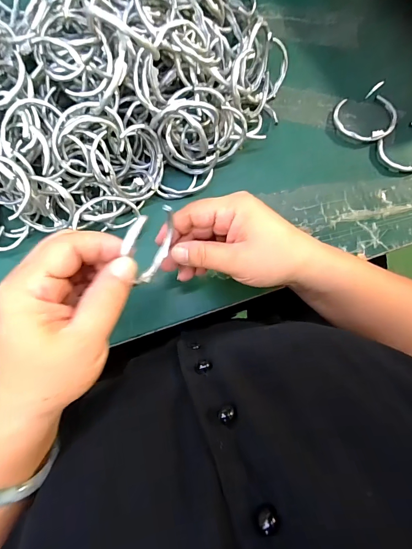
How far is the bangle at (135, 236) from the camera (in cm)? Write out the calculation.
Endpoints: (167, 205), (135, 284)
Real size ~ 5.8 cm
Size in the image = sqrt((167 - 135)**2 + (284 - 205)**2) = 85 px
Focal length ~ 330 px
Depth = focal length * real size / size in the image = 330 * 5.8 / 85 = 22.5 cm
